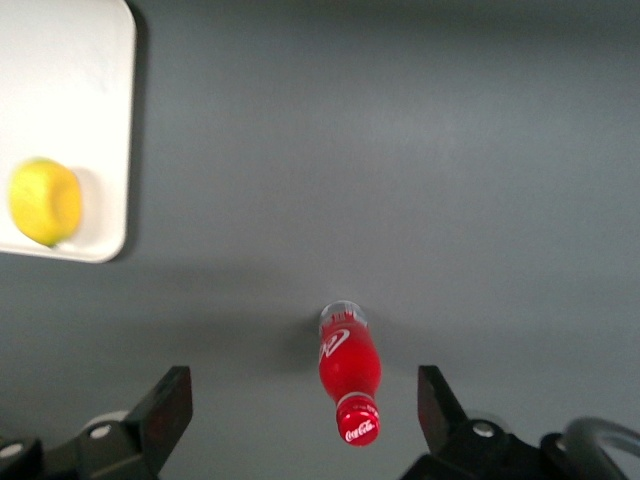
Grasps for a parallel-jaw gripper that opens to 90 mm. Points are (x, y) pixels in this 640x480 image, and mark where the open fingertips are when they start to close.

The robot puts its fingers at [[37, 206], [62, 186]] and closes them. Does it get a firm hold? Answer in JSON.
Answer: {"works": false, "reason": "too_narrow"}

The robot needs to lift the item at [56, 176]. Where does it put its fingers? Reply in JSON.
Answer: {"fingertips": [[7, 178], [92, 187]]}

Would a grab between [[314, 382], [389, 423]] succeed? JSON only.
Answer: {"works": true}

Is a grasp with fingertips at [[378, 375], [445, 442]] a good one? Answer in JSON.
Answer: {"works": false, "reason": "slips"}

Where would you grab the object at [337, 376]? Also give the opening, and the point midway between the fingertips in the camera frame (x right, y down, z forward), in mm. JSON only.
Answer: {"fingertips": [[326, 411], [380, 387]], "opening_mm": 41, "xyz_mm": [20, 110, 264]}

